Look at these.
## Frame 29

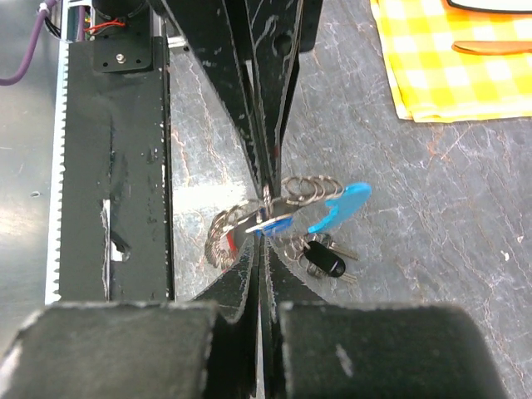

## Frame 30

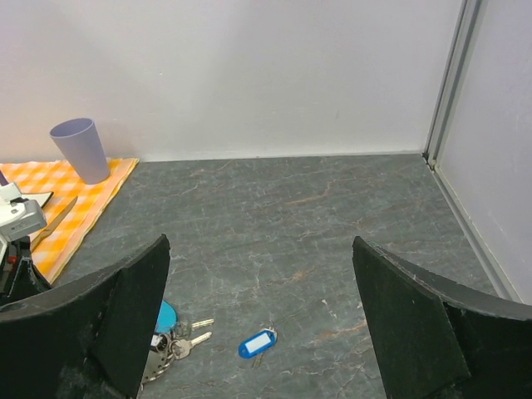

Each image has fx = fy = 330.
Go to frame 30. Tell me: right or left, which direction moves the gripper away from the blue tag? right
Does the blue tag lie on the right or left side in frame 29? right
